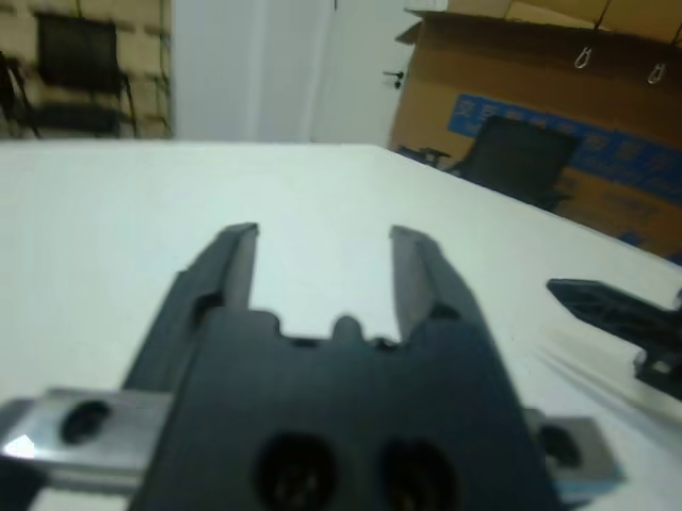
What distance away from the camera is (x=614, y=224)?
1.322 meters

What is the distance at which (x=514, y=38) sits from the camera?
55.11 inches

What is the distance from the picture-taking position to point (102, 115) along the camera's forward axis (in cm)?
169.9

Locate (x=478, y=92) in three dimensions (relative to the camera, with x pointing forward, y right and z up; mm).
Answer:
(1542, 770, 813)

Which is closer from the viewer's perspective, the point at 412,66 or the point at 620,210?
the point at 620,210

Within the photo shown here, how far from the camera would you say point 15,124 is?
149.8 centimetres

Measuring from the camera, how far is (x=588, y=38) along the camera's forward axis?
1.233 m

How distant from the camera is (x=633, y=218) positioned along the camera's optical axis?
4.189 ft

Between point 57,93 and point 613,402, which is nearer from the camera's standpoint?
point 613,402

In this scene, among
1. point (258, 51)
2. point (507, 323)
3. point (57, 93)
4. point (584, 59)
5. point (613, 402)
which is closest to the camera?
point (613, 402)

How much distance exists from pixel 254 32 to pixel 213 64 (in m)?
0.332

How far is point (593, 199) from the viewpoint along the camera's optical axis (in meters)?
1.350

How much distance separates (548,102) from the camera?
1.376 metres

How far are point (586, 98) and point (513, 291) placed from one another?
1.487 metres

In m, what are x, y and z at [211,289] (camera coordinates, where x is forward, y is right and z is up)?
(0.076, -0.027, -0.008)

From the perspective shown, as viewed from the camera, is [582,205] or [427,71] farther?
[427,71]

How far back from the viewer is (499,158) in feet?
4.773

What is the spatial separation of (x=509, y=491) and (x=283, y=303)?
8.85 inches

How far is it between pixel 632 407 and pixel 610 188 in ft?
5.002

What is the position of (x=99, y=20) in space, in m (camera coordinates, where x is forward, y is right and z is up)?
(1.670, -1.213, 1.290)

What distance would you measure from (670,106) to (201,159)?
1678 mm

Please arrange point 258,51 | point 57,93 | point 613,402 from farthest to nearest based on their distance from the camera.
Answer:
point 258,51 → point 57,93 → point 613,402

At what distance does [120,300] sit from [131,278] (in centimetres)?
2.9
